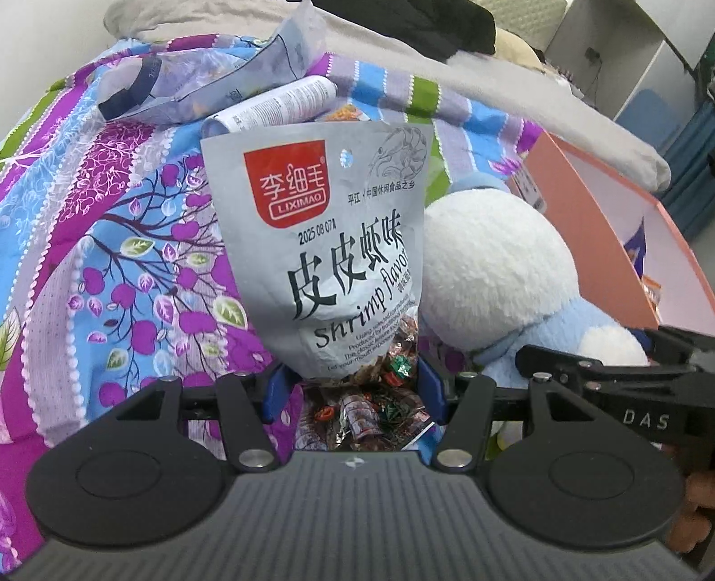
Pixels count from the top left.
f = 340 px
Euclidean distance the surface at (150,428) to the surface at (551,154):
17.2 inches
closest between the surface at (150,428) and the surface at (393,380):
the surface at (150,428)
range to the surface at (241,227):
3.1 inches
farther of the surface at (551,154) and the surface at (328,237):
the surface at (551,154)
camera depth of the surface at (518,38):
35.7 inches
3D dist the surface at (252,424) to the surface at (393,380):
2.5 inches
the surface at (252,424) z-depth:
2.8 inches
